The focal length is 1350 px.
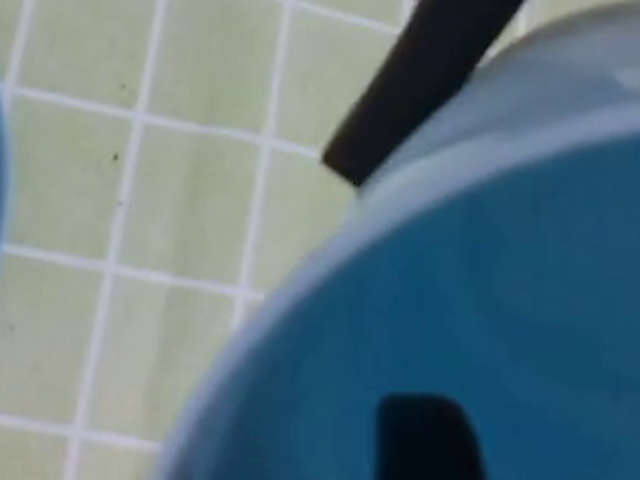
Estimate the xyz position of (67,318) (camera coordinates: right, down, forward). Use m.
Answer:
(-0.075, 0.023, 0.399)

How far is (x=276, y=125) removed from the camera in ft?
1.41

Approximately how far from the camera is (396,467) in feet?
0.33

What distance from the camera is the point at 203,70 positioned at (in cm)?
43.0

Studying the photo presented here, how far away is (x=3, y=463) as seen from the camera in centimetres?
38.4

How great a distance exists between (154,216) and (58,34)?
66mm

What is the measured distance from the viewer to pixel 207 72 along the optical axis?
0.43m

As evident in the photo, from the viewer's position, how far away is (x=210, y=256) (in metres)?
0.41

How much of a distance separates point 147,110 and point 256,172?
40 mm

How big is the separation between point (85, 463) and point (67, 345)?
34mm

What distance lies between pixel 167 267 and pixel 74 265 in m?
0.03

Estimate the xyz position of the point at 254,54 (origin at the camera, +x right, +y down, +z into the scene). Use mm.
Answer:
(-21, -60, 436)

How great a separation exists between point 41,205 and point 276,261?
0.243ft

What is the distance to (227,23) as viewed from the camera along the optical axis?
1.431ft

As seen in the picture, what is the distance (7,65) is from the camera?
16.34 inches

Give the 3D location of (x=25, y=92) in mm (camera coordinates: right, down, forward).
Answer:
(-91, -46, 414)

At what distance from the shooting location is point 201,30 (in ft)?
1.42
